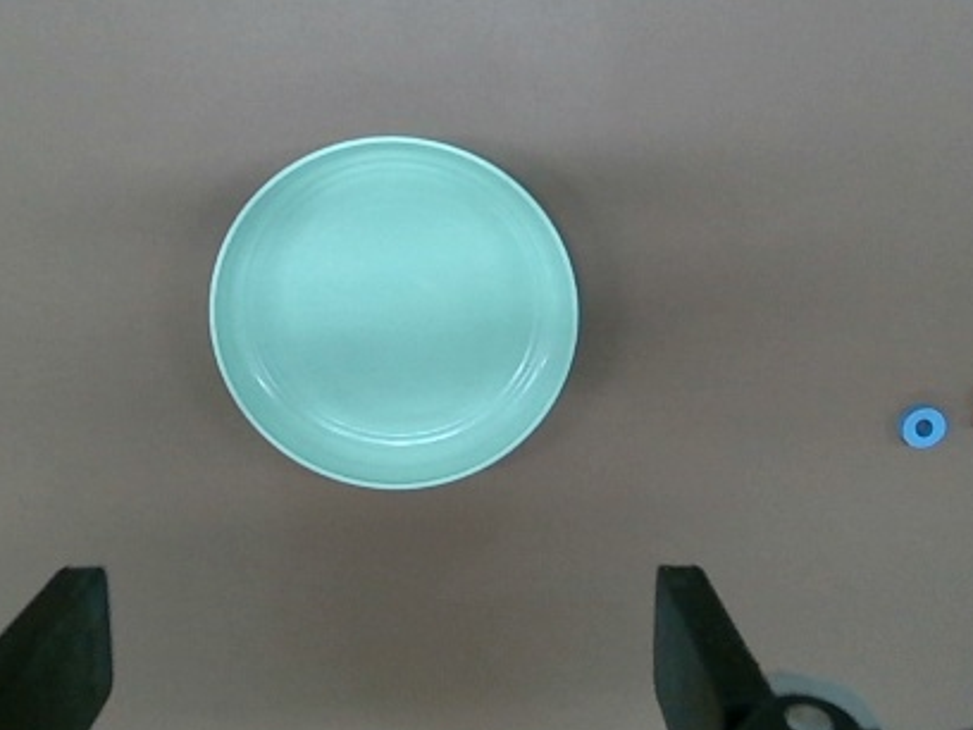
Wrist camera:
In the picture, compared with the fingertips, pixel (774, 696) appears lower.
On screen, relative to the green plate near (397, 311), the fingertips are lower.
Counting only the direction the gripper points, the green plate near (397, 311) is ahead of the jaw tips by 35.4 cm.
